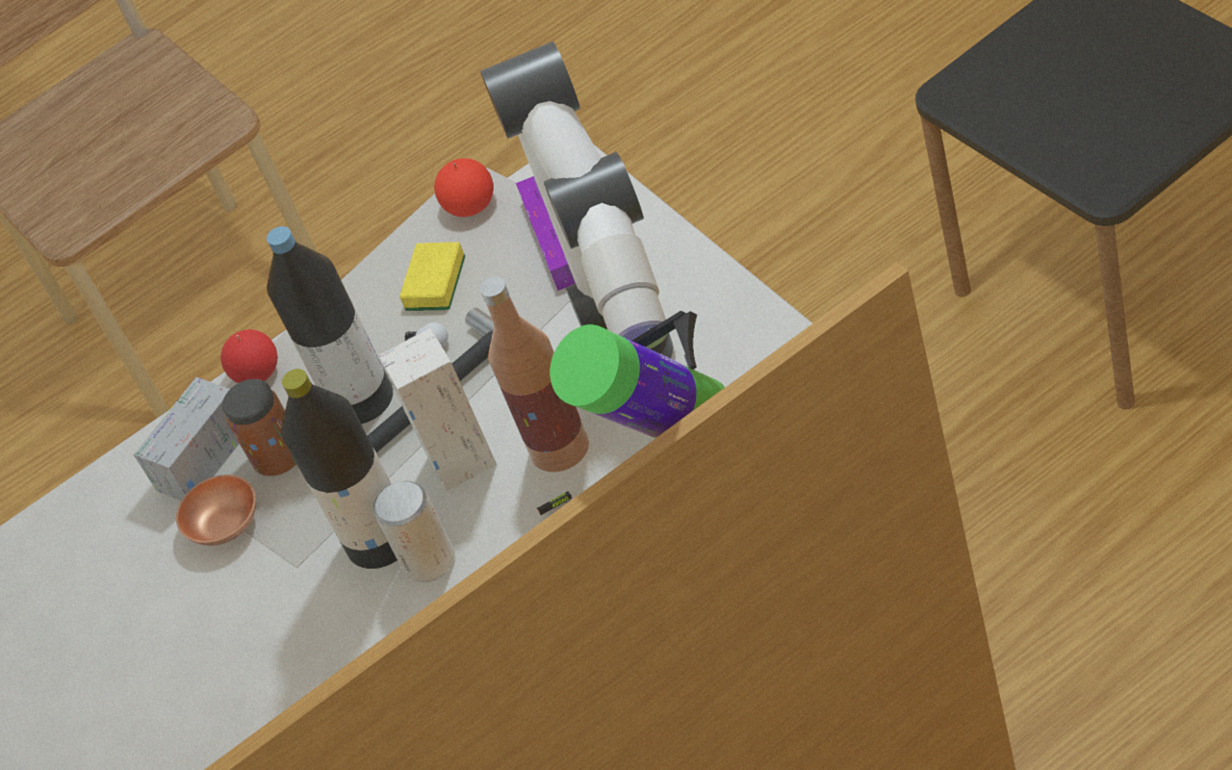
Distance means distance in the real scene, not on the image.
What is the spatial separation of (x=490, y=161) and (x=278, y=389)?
4.960 feet

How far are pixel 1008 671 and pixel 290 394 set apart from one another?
1.354 metres

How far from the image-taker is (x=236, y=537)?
2.906m

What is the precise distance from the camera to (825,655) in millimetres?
2921

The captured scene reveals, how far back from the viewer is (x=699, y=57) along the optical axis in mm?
4555

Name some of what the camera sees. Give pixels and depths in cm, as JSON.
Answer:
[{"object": "bottle", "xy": [627, 381], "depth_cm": 246.0}, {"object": "box", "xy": [438, 409], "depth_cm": 279.5}]

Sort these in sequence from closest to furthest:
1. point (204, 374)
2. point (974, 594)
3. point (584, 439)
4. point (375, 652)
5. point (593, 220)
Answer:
point (375, 652)
point (593, 220)
point (584, 439)
point (974, 594)
point (204, 374)

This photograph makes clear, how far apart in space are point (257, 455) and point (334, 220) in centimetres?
162.0

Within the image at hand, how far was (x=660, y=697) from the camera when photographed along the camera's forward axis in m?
2.758

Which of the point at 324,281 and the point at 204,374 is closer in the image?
the point at 324,281

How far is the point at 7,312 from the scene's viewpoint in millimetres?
4561

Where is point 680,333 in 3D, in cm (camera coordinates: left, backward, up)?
(-7.1, -259.2, 5.7)

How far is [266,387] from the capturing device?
9.548 ft

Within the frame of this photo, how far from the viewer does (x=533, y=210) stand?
311.8 cm

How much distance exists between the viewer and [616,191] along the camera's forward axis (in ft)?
8.770

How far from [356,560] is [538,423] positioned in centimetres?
28.2

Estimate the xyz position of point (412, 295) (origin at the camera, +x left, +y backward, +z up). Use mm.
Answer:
(269, -3084, 118)

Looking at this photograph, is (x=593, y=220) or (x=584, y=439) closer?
(x=593, y=220)
